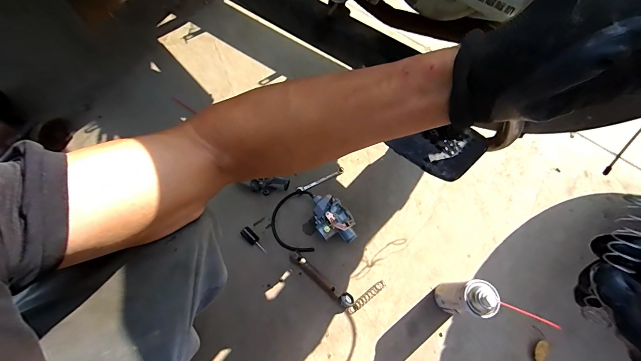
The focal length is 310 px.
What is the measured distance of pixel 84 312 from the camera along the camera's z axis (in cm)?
29.2

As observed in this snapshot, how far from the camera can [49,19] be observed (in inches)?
36.51

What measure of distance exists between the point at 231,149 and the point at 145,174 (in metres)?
0.077

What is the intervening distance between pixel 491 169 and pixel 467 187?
0.277 ft

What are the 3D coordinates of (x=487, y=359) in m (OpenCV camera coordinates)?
(0.354, 0.380, 0.652)

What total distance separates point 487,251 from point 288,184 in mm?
501

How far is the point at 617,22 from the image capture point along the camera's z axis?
149mm

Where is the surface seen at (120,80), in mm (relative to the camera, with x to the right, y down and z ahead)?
(-592, -297, 907)

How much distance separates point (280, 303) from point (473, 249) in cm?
46.7

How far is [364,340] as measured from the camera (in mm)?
658

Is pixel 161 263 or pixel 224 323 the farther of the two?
pixel 224 323

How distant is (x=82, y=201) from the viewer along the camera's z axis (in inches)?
8.33

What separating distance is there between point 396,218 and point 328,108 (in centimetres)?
55.2

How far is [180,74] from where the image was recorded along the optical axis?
0.940 m

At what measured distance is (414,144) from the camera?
1.436ft

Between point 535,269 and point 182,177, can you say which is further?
point 535,269

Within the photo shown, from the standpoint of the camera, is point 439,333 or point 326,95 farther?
point 439,333

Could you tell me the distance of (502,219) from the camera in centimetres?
75.5

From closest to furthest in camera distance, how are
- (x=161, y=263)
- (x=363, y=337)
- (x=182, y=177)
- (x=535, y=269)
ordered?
(x=182, y=177) < (x=161, y=263) < (x=363, y=337) < (x=535, y=269)

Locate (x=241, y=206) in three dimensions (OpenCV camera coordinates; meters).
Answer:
(-0.192, 0.063, 0.742)

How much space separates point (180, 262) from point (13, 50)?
4.276 feet

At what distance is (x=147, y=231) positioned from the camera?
10.35 inches

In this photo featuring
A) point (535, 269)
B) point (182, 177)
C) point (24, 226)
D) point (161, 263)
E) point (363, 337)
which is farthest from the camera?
point (535, 269)
